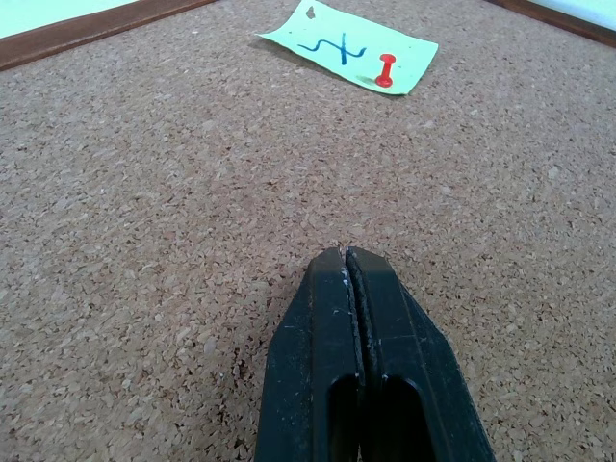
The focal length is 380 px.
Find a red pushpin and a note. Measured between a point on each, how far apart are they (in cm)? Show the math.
Red pushpin: pixel (383, 81), depth ~ 16.7 cm
Note: pixel (347, 43), depth ~ 18.4 cm
Offset in the image plane ~ 2.9 cm
Depth offset = 18.4 - 16.7 = 1.7 cm
Total distance = sqrt(offset in the image plane**2 + depth offset**2) = sqrt(2.9**2 + 1.7**2) = 3.4 cm
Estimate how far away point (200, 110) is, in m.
0.143
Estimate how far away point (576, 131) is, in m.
0.161
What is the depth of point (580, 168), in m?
0.146
